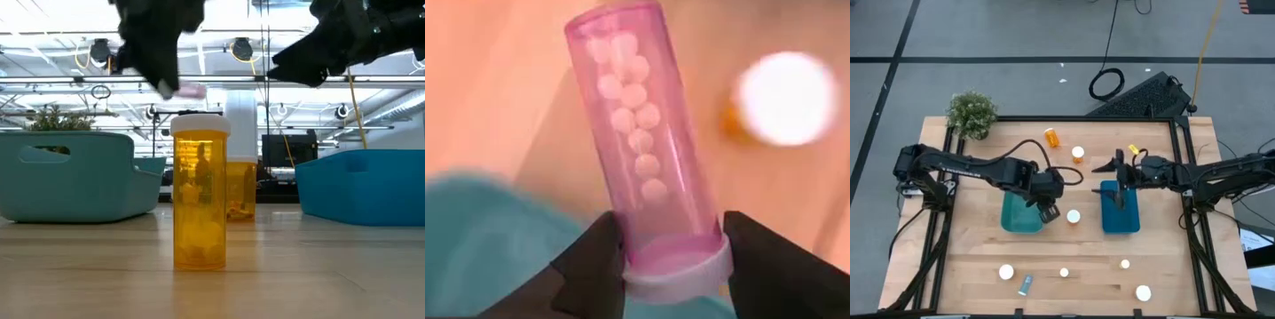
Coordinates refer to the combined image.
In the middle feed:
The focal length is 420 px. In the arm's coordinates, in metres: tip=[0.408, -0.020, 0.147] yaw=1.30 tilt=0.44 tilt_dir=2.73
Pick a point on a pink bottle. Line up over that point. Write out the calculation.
Pink bottle: at (642, 143)
Spot straight below the gripper: (677, 232)
Gap right in the image ≈ -0.010 m
Gap up in the image ≈ 0.021 m
Image right, in the arm's axes = (cos(yaw), sin(yaw)) = (cos(1.30), sin(1.30)) = (0.267, 0.964)
Image up, in the arm's axes = (-sin(yaw), cos(yaw)) = (-0.964, 0.267)
Move = gap right × image right + gap up × image up = -0.010 × (0.267, 0.964) + 0.021 × (-0.964, 0.267) = (-0.023, -0.004) m
Goal = tip + move = (0.408, -0.020) + (-0.023, -0.004) = (0.385, -0.024) m
Distance to move = √((-0.023)² + (-0.004)²) = 0.023 m
Lined up before the move (within 0.02 m)? 0.023 ≥ 0.02, so no
